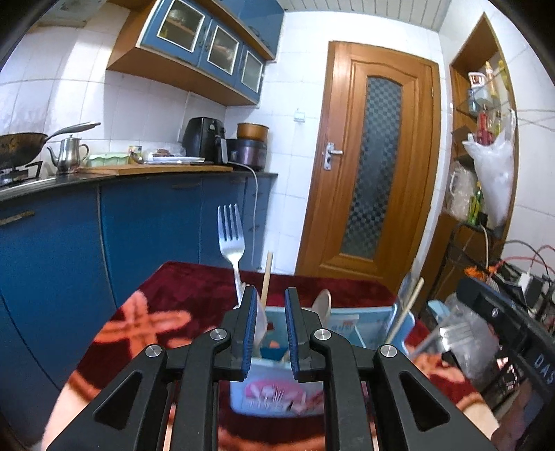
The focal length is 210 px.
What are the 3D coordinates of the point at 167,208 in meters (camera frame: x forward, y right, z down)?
(0.700, -0.380, -0.102)

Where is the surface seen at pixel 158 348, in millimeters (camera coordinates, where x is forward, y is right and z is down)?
(66, -45, 43)

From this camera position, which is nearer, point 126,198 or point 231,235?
point 231,235

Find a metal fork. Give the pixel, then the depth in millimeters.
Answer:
[230,239], 203 millimeters

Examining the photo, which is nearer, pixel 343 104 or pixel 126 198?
pixel 126 198

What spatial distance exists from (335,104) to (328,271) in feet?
3.793

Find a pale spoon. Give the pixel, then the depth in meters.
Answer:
(322, 301), 0.172 meters

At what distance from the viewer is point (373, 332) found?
21.0 cm

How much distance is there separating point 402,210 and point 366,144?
0.494m

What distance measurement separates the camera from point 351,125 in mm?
1174

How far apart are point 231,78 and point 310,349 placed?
4.642 feet

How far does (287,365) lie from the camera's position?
0.432 ft

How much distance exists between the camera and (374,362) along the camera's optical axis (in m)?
0.062

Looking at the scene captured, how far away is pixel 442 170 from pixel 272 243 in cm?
139.9

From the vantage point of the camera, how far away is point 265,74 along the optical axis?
132.7 cm

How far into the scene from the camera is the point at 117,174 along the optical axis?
43.9 cm

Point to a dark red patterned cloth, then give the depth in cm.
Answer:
(194, 288), 38.3 cm

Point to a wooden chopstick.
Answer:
(267, 277)

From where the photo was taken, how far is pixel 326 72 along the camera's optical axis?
1149 mm

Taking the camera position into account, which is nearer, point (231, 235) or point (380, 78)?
point (231, 235)

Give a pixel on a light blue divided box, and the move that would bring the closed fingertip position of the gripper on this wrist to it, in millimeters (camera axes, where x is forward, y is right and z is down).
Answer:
(360, 322), offset (72, 94, 57)

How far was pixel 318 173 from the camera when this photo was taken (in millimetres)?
1339
